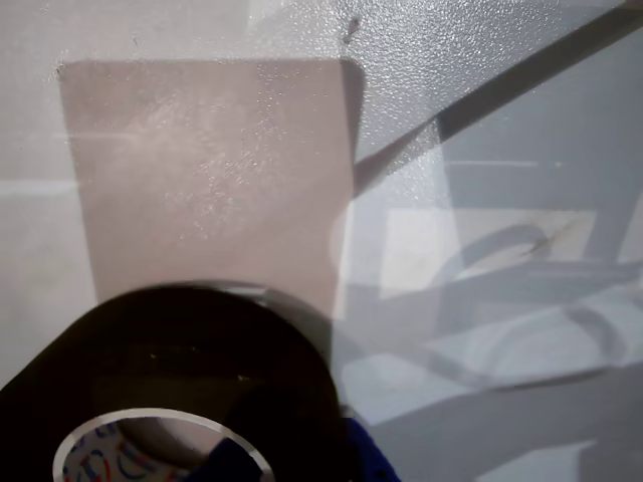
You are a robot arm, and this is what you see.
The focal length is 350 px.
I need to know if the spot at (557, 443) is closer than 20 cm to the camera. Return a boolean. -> true
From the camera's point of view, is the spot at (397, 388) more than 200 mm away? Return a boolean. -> false
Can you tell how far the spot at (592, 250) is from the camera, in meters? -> 0.074 m, roughly.
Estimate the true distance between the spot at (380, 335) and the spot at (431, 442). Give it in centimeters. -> 4.2 cm
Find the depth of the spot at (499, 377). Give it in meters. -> That's 0.089 m.
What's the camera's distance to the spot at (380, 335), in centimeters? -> Looks like 8.5 cm.
